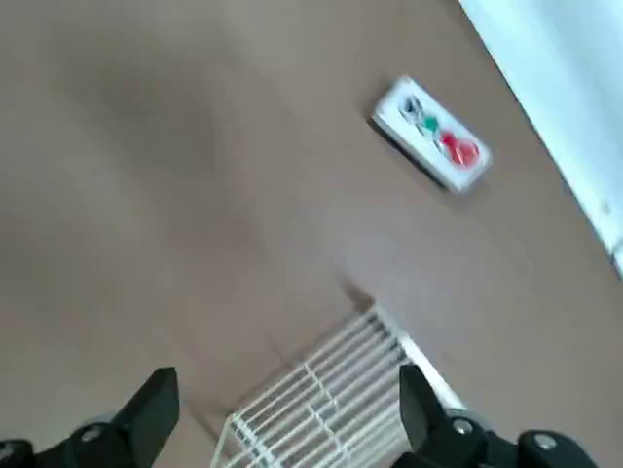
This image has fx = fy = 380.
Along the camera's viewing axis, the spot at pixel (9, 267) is 23.2 inches out.
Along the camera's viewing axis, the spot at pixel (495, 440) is 3.9 inches out.
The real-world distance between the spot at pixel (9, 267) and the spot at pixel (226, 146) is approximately 15.4 inches.
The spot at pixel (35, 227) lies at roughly 23.2 inches from the camera.
